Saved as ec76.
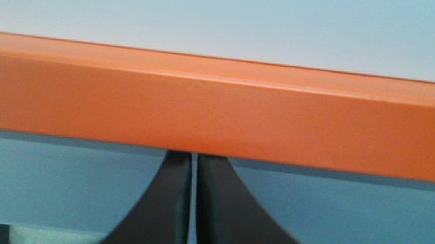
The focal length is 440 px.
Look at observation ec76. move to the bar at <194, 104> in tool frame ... left: 0.0 centimeters, up: 2.3 centimeters, back: 0.2 centimeters
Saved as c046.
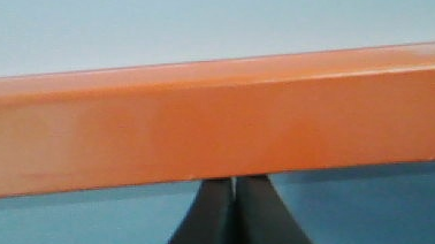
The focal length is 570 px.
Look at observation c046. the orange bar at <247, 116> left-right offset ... right: 0.2 centimeters
